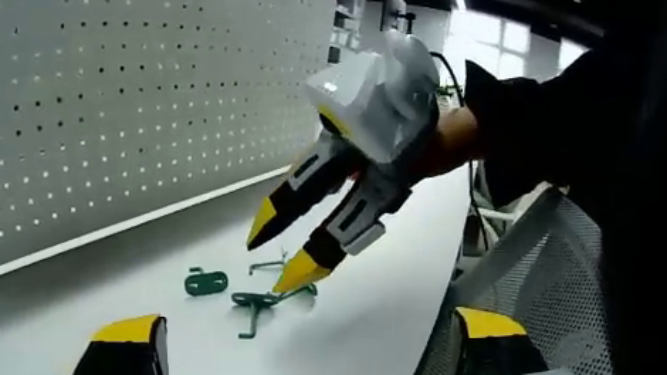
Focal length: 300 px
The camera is 22.9 centimetres above the table.
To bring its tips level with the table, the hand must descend 13.5 centimetres.
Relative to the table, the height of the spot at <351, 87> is 21.6 centimetres.
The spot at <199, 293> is 0.0 centimetres above the table.
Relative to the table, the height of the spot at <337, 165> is 15.0 centimetres.
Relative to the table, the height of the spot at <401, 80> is 22.6 centimetres.
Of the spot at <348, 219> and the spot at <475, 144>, the spot at <475, 144> is higher.
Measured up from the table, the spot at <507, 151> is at 19.0 centimetres.
